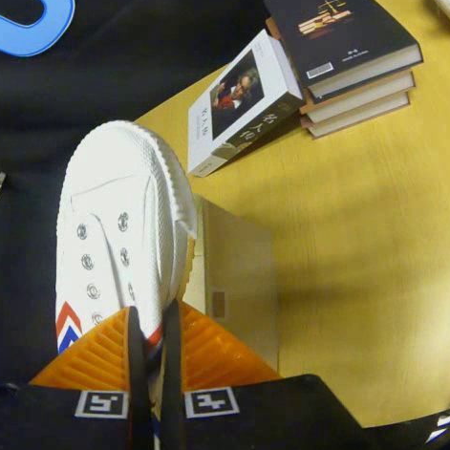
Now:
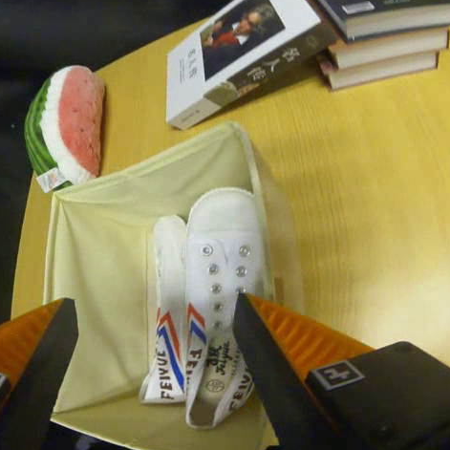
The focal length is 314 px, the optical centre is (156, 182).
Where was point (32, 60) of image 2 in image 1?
[83, 112]
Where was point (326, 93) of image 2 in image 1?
[310, 141]
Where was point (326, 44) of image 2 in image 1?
[297, 107]
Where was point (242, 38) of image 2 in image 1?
[236, 102]
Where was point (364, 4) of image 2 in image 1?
[325, 66]
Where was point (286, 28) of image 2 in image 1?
[264, 96]
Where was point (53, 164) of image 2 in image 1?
hidden
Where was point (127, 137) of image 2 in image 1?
hidden
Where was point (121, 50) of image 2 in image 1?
[158, 98]
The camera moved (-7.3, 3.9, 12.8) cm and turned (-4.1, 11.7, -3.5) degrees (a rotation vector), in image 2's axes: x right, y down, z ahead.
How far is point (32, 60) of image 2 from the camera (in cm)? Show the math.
Same point in image 1: (83, 112)
Lens distortion: too large to triangulate
Estimated depth ~ 75.2 cm
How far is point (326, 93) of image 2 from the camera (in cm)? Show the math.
Same point in image 1: (310, 141)
Lens distortion: too large to triangulate
Estimated depth ~ 35.8 cm
